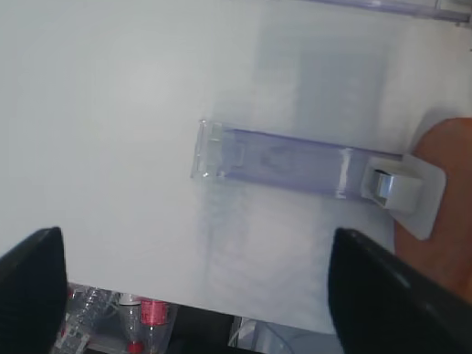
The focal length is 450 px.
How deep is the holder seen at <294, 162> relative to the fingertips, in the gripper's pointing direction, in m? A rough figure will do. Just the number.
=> 0.16
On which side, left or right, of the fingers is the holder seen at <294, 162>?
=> right
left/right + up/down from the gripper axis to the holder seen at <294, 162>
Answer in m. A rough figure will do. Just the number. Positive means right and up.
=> [0.06, -0.05]
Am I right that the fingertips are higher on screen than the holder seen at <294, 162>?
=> no
